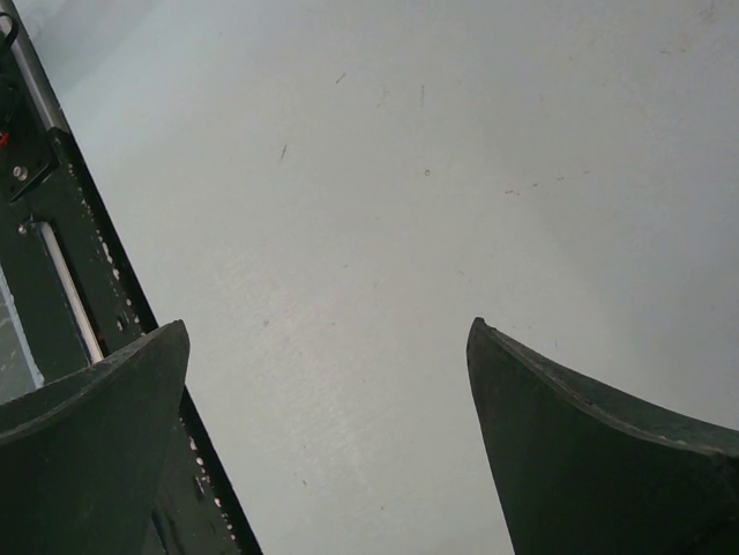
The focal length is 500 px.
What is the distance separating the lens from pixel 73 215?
44.3 cm

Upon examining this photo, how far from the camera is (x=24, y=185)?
457mm

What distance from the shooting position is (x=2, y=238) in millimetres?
463

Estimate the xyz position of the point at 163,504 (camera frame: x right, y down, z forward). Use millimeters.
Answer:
(-163, 179, 379)

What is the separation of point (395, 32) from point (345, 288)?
0.636 feet

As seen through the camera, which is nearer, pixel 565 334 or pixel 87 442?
pixel 87 442

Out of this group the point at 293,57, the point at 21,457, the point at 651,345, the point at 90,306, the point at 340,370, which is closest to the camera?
the point at 21,457

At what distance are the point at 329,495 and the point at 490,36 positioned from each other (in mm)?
337

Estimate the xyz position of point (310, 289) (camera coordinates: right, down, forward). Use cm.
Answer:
(-4.5, 0.9, 36.7)

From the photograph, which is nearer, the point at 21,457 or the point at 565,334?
the point at 21,457

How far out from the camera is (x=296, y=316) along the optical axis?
1.207 feet

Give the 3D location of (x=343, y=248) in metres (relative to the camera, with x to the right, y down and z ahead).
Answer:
(-0.020, -0.021, 0.364)

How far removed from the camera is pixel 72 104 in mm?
464

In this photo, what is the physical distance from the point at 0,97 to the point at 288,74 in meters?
0.301

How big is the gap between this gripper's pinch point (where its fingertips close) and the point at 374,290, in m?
0.205

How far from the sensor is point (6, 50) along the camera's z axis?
486mm

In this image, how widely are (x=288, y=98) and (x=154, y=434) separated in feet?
1.082

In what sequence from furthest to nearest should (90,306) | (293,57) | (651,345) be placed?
(90,306)
(293,57)
(651,345)

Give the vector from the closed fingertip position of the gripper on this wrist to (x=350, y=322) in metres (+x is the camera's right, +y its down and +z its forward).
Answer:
(-0.001, 0.015, 0.207)

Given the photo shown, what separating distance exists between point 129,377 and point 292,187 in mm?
294

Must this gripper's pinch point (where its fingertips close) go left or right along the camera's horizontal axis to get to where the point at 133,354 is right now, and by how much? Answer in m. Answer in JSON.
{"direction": "left", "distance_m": 0.040}

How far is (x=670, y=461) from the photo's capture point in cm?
6.4

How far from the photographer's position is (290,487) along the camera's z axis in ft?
1.157

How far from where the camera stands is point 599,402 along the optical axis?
9.1cm

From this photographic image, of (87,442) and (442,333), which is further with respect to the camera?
(442,333)

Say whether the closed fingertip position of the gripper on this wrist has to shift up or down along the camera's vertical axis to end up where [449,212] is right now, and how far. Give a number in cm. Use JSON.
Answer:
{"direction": "up", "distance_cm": 6.1}

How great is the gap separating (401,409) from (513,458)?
8.95 inches
